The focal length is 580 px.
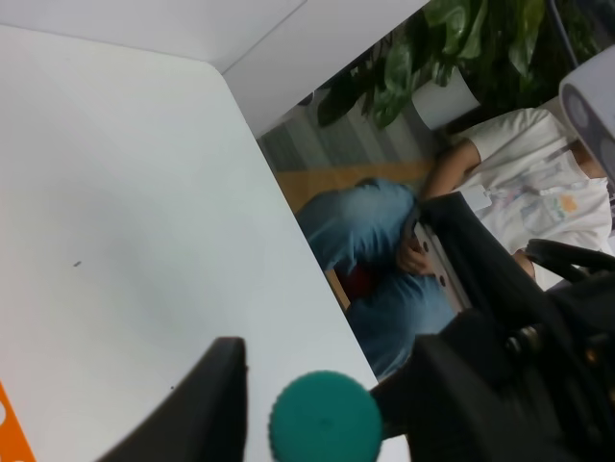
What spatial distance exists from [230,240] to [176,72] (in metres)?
0.207

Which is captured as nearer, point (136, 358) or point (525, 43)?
point (136, 358)

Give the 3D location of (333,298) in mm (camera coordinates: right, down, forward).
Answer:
(26, 79, 712)

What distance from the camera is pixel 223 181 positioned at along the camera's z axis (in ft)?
2.086

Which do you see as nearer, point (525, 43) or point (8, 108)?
point (8, 108)

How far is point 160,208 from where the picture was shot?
537mm

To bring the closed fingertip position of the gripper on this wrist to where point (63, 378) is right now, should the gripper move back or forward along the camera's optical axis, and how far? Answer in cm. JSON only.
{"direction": "forward", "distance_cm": 26.4}

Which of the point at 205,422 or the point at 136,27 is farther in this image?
the point at 136,27

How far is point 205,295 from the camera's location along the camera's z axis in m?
0.531

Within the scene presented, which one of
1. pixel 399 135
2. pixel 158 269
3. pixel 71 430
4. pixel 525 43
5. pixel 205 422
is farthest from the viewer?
pixel 399 135

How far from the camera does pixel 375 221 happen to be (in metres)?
1.224

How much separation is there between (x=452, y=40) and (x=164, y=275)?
112.8 centimetres

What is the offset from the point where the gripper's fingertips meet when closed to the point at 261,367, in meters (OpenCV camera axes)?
(-0.051, 0.095, 0.426)

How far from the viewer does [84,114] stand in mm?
514

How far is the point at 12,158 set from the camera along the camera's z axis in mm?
435

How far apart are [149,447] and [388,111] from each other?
1551 millimetres

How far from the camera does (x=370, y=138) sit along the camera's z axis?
2742 mm

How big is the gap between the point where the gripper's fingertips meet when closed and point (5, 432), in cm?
28.9

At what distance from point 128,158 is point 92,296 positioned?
151mm

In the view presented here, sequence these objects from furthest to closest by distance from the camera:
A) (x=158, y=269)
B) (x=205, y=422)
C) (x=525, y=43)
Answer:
1. (x=525, y=43)
2. (x=158, y=269)
3. (x=205, y=422)

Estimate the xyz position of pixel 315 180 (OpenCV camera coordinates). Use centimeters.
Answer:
(0.9, -16.7, 180.1)

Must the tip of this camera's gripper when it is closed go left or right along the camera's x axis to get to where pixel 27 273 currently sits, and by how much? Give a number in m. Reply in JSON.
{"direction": "left", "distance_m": 0.198}

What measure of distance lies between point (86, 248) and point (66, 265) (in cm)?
2.4

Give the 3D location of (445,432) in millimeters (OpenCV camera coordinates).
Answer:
(21, 31, 92)

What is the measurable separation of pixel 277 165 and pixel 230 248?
4.474 ft

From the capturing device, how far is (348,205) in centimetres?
123.1

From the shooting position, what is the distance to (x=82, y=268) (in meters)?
0.439
